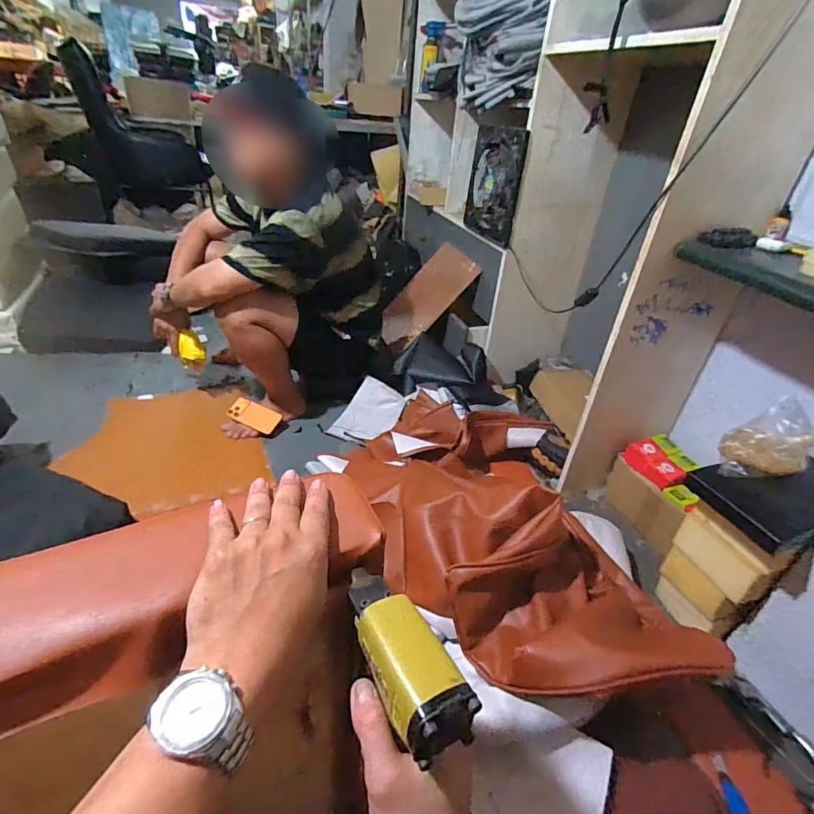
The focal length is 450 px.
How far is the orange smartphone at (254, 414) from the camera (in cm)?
133.7
